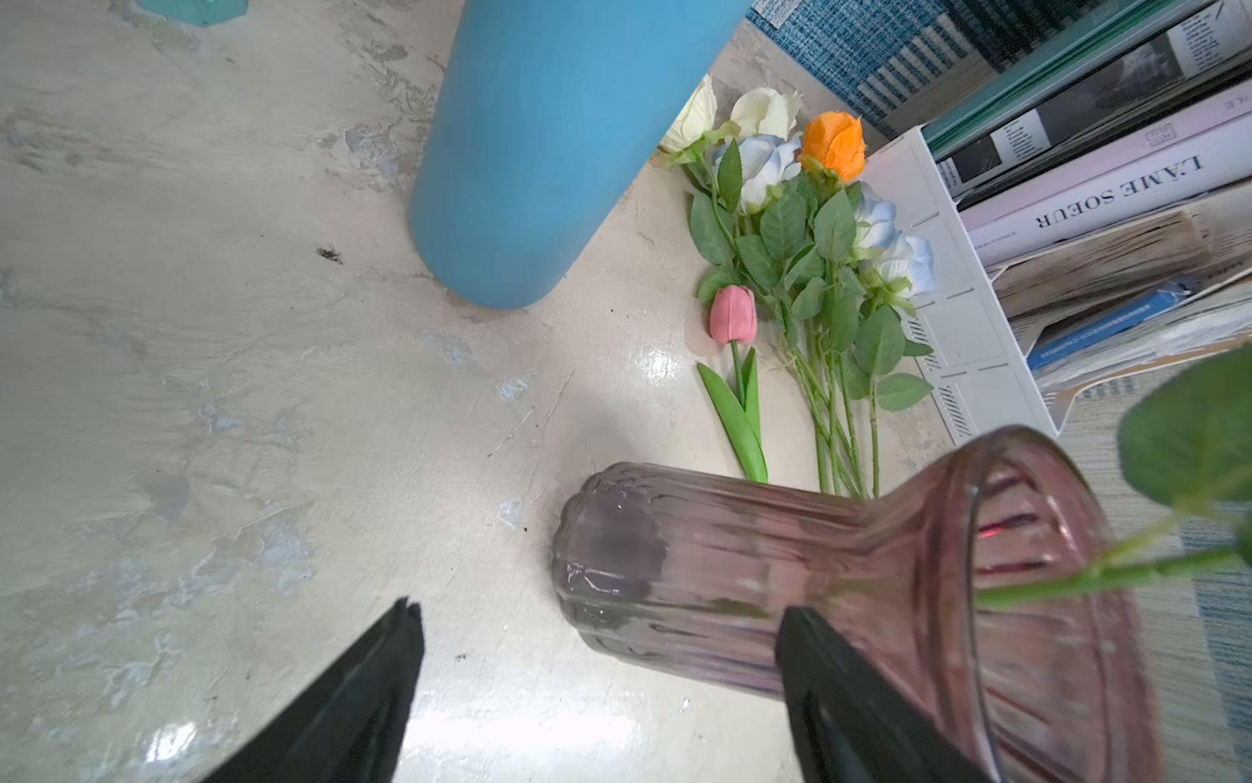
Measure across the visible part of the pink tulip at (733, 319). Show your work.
Real size ≈ 4.0 cm
Edges: (733, 286), (733, 340)
Size in the image = 340 - 286 = 54 px
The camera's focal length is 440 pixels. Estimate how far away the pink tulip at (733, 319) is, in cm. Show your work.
Distance from the camera = focal length * real size / size in the image = 440 * 4.0 / 54 = 32.6 cm
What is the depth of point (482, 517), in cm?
24.6
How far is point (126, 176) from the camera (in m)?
0.20
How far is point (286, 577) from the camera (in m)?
0.20
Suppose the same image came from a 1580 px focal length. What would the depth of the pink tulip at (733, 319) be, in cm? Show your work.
Distance from the camera = focal length * real size / size in the image = 1580 * 4.0 / 54 = 117.0 cm
